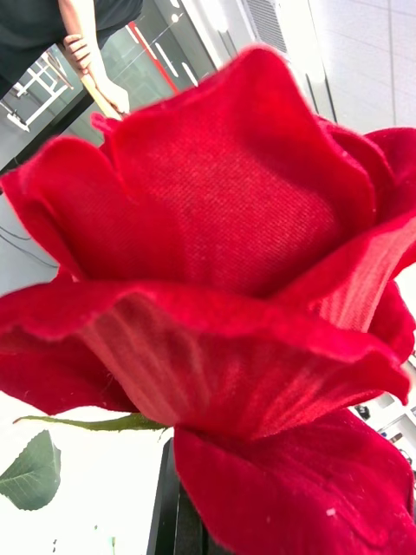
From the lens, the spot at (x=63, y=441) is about 0.50 meters away.
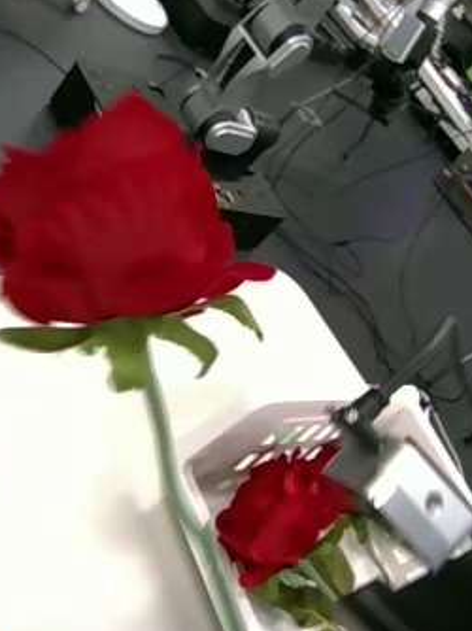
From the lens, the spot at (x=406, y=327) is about 3.31 meters away.
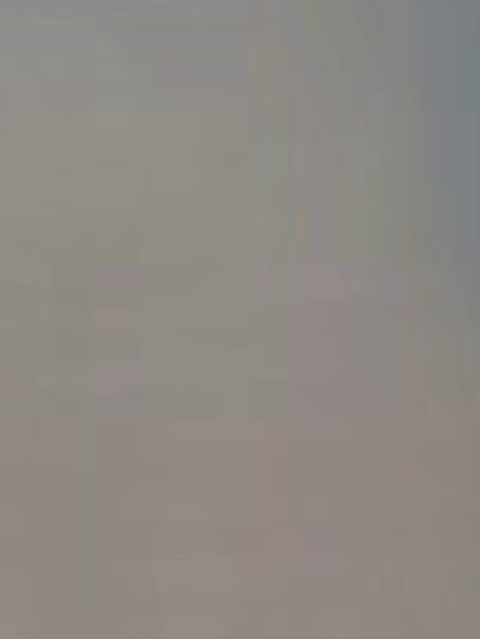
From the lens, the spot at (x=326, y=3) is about 0.27 meters away.
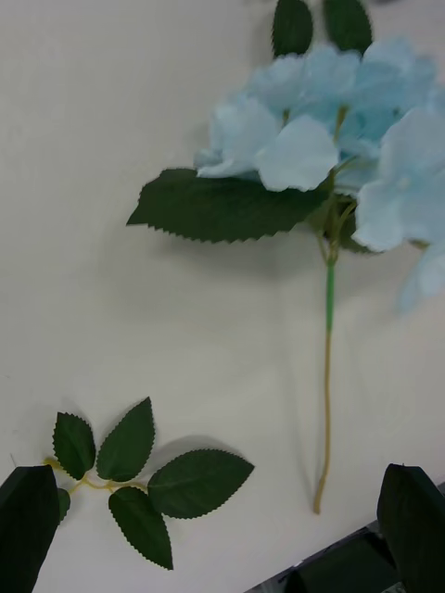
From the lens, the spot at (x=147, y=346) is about 0.24 meters away.
